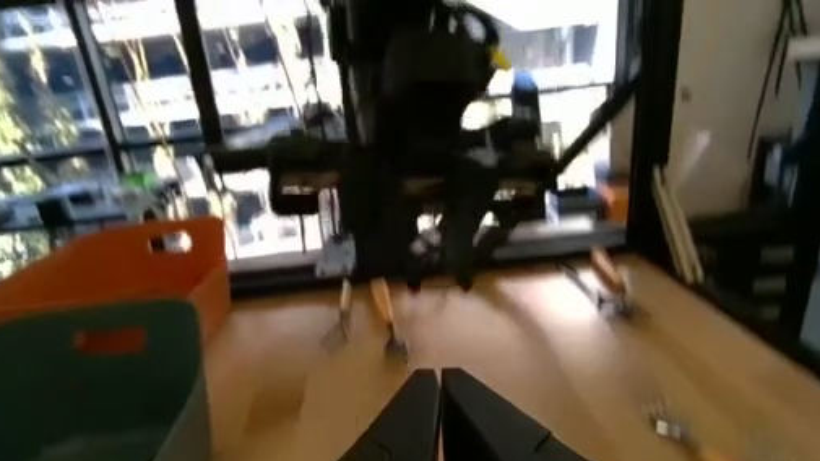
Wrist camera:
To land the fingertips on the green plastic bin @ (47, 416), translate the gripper 289 millimetres to the left, 182 millimetres down and 271 millimetres forward.
